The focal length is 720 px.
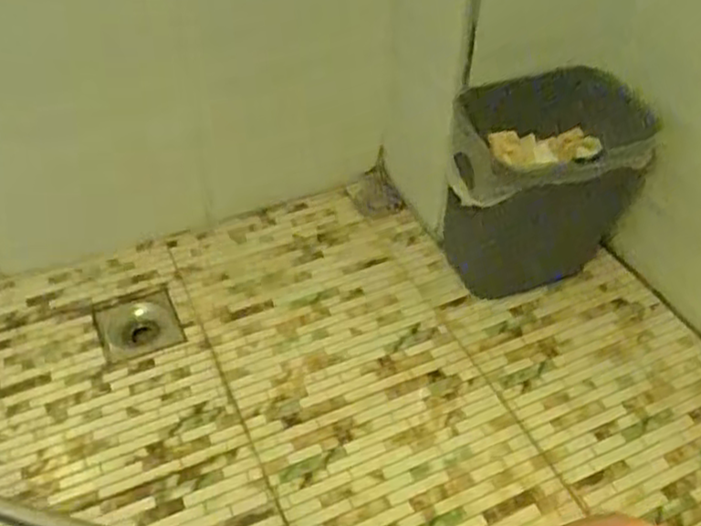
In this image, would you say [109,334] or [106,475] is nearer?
[106,475]

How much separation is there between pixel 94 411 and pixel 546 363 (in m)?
0.571

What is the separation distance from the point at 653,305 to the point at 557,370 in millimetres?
191

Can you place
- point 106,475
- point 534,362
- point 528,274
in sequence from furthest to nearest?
point 528,274, point 534,362, point 106,475

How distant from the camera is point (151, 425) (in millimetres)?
867

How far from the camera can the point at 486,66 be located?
2.965ft

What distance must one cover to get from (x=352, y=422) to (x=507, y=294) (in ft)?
1.007

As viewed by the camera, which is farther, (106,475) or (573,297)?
(573,297)

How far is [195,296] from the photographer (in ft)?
3.341

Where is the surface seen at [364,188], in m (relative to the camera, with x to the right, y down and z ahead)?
(0.023, -0.121, 1.174)

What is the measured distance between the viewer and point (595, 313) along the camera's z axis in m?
0.990

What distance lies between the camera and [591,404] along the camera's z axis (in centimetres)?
88.8

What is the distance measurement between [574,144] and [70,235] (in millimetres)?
825

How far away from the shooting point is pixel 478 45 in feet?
2.841

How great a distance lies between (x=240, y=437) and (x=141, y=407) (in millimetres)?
133

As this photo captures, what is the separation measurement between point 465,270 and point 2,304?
2.147 ft

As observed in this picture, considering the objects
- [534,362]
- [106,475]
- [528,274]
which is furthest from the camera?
[528,274]

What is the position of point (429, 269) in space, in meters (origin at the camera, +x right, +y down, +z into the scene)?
(0.114, 0.010, 1.043)

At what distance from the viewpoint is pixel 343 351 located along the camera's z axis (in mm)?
943

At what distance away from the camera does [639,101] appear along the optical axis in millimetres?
975

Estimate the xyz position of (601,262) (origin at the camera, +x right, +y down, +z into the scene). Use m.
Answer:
(0.366, -0.001, 1.050)

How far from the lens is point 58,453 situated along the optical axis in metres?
0.846

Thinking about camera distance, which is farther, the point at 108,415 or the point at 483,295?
the point at 483,295
